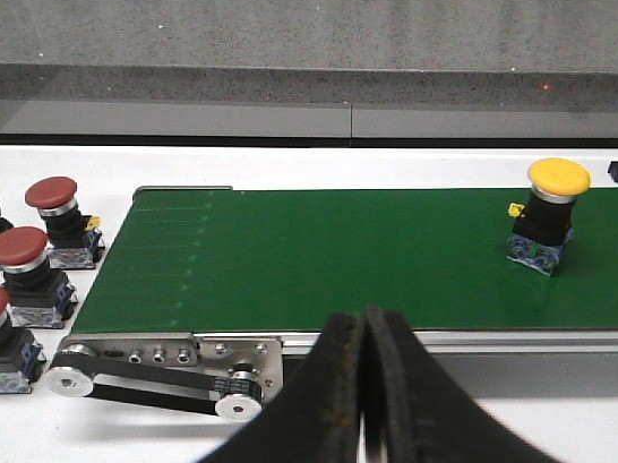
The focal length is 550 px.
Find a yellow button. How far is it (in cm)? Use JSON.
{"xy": [559, 177], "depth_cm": 35.5}
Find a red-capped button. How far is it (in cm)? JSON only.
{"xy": [54, 191], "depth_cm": 43.6}
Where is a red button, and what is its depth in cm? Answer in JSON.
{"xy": [3, 297], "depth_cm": 35.2}
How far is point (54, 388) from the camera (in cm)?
32.2
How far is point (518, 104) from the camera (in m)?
0.612
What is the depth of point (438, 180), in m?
0.593
